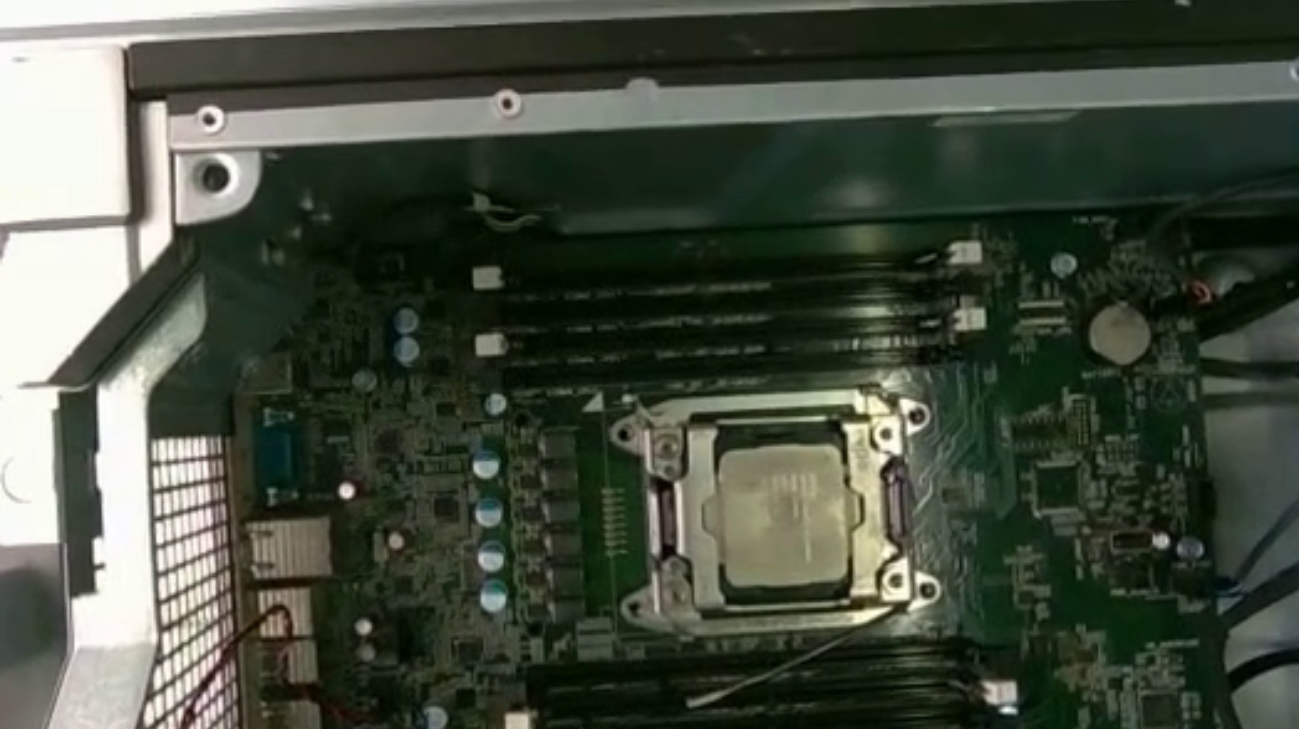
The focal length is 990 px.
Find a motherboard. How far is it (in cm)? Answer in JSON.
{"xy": [826, 514], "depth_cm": 30.6}
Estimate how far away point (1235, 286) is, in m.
0.329
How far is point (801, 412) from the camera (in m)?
0.311
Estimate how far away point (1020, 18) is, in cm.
16.6
